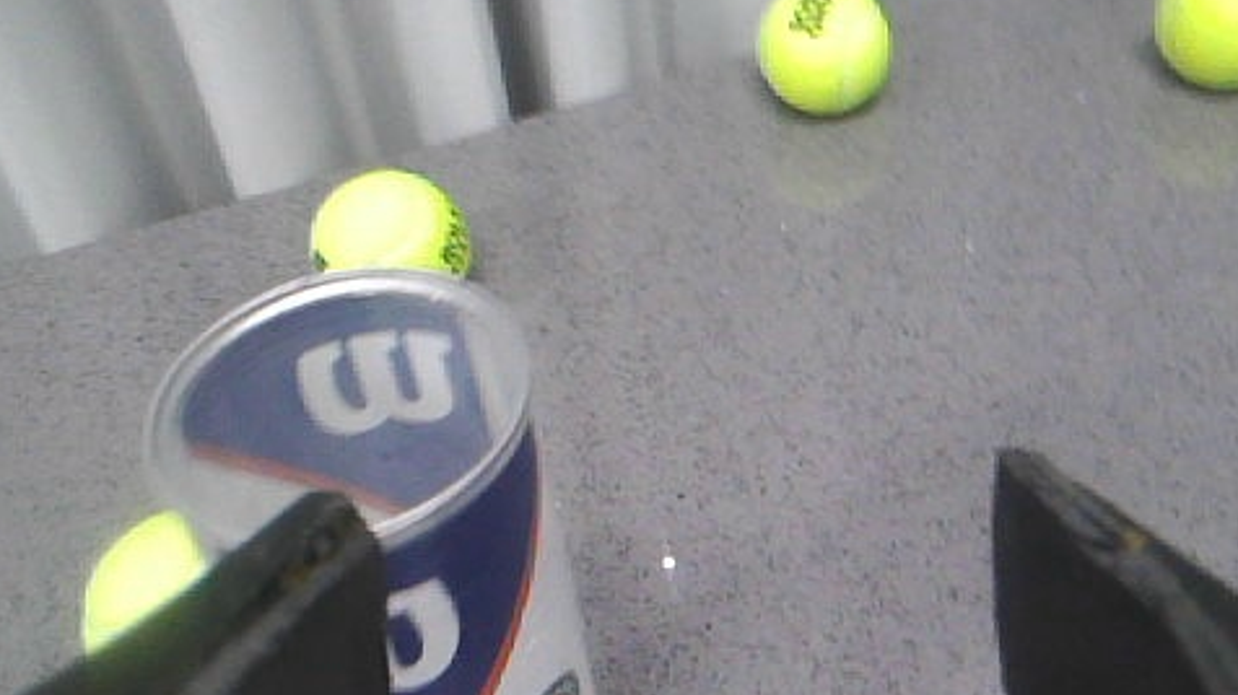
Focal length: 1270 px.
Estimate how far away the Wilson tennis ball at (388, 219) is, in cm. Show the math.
Actual size ≈ 6.3 cm
Edge pixels: (315, 217), (466, 223)
Apparent size = √((466 - 315)² + (223 - 217)²) = 151 px
Distance from the camera = focal length · actual size / apparent size = 1270 · 6.3 / 151 = 53.0 cm
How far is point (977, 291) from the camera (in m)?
0.564
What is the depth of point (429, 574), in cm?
23.7
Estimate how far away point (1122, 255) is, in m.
0.574
